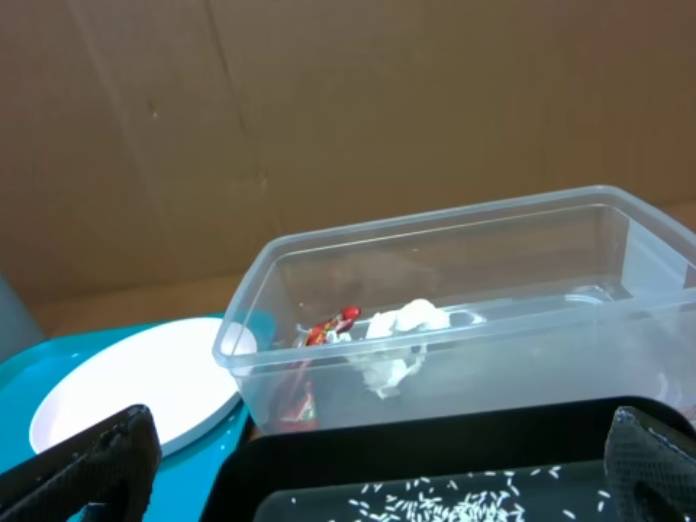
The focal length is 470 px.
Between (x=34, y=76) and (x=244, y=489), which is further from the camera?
(x=34, y=76)

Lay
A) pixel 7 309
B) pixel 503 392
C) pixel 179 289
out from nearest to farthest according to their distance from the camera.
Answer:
pixel 503 392
pixel 7 309
pixel 179 289

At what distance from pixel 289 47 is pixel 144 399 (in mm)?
398

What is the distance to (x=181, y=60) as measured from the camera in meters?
0.55

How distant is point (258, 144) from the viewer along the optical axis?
0.59m

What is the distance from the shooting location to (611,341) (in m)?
0.27

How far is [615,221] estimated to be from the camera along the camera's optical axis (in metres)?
0.38

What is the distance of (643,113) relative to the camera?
1.788 feet

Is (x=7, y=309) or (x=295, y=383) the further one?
(x=7, y=309)

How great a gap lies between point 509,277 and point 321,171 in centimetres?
27.7

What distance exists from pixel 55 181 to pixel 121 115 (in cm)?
13.3

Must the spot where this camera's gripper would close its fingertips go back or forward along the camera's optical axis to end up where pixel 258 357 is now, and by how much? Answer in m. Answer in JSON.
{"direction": "forward", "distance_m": 0.191}

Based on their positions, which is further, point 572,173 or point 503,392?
point 572,173

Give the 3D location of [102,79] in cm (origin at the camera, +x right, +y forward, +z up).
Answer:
(-28.4, 56.3, 21.2)

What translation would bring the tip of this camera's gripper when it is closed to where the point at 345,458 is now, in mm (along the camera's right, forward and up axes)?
(-7, 202, -90)

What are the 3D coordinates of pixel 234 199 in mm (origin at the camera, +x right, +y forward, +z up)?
(-146, 624, 80)

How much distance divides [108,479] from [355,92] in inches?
20.91

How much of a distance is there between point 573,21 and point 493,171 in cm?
18.8

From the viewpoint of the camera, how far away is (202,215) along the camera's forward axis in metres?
0.64

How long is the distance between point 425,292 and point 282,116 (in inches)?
11.03

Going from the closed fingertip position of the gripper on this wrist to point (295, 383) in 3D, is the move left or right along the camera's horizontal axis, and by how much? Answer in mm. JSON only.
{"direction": "left", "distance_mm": 39}

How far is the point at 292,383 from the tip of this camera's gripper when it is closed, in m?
0.21

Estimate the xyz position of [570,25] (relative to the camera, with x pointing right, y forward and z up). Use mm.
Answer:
(251, 508, 265)

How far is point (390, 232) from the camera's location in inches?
17.13

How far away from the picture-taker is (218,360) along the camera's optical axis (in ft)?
0.95

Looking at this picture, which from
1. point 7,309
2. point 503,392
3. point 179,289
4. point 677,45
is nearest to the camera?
point 503,392

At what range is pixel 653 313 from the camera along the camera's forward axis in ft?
0.83
